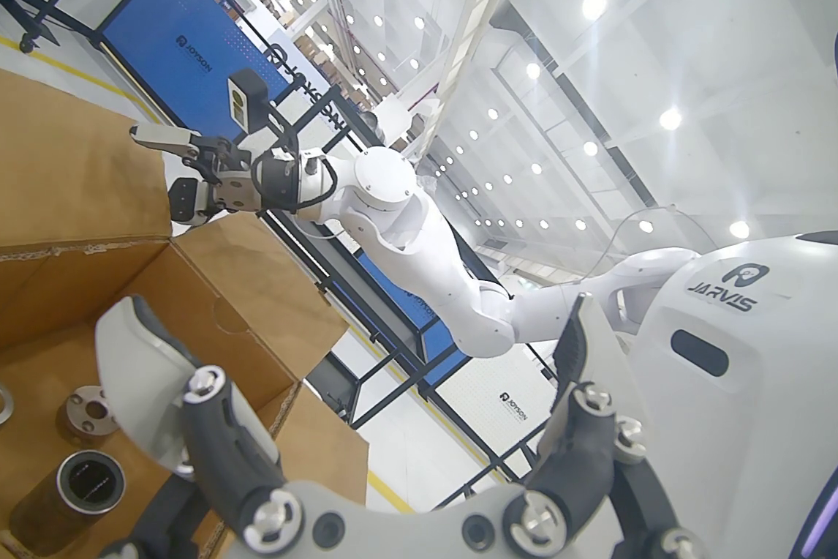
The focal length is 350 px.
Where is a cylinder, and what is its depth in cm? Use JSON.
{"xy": [83, 418], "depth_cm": 30.7}
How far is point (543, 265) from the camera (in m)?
6.682
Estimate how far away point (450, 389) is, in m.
3.369
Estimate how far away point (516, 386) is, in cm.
333.0
